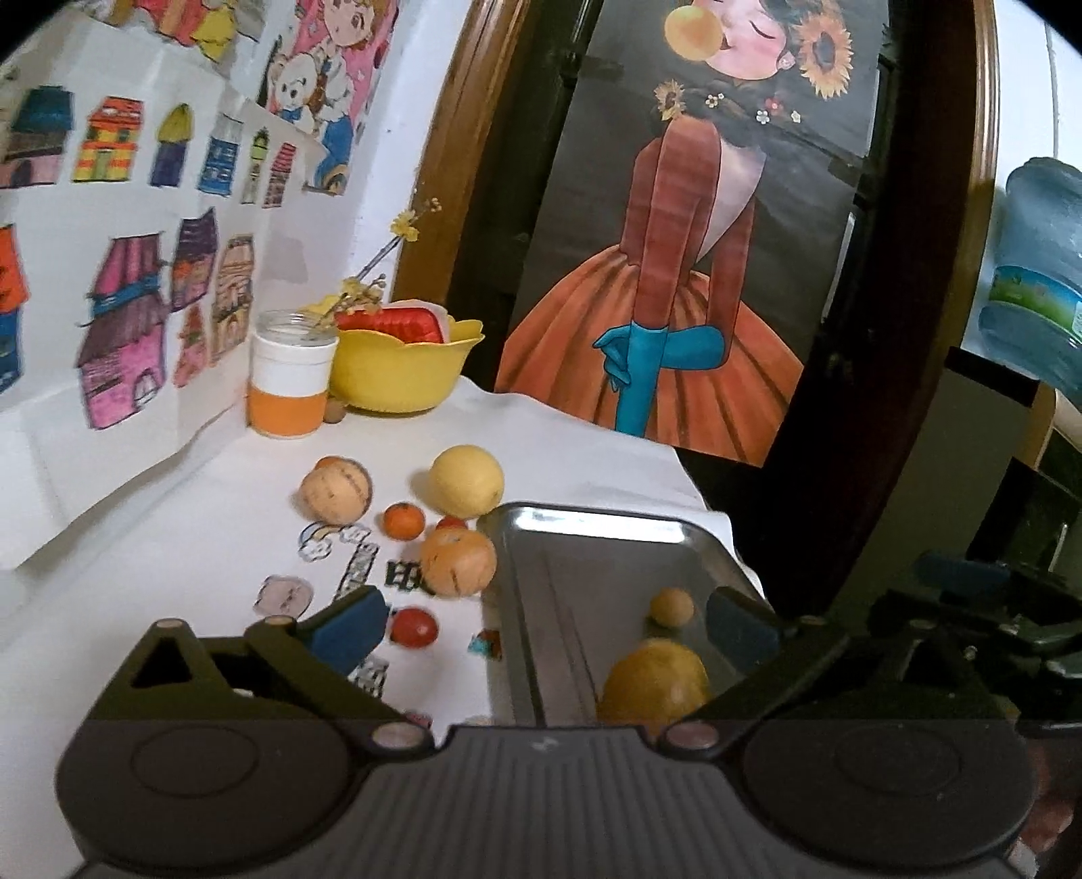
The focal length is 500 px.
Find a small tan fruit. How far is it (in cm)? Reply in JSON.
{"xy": [671, 607], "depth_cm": 31.6}
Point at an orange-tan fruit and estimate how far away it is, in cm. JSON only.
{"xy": [458, 560], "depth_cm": 28.2}
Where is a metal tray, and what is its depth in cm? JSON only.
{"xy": [596, 562], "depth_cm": 37.7}
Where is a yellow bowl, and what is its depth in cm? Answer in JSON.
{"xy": [406, 369], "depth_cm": 47.7}
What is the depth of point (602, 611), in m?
0.326
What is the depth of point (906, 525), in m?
0.708
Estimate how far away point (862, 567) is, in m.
0.796
